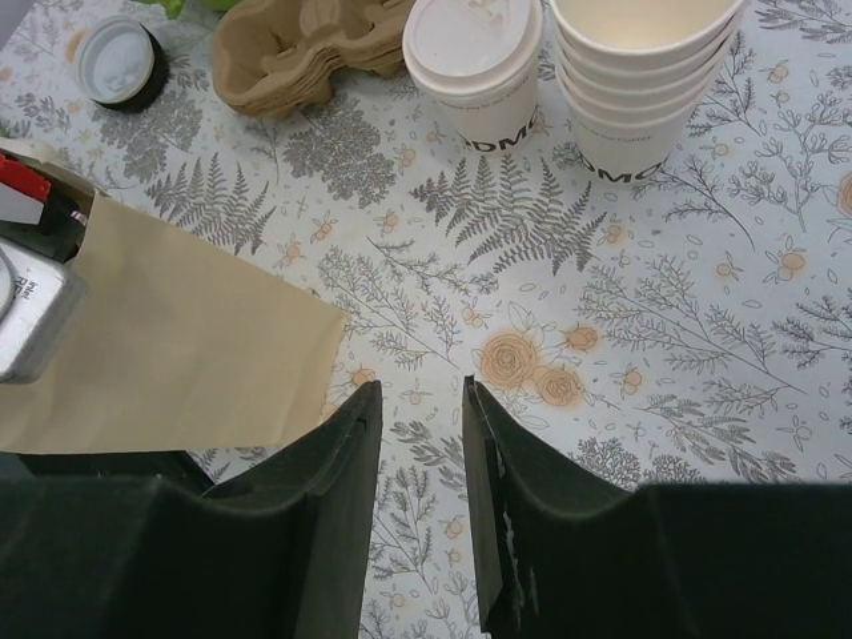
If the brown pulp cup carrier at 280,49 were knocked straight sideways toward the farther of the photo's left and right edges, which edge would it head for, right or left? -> Right
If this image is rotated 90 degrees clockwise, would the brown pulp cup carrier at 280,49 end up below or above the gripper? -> Above
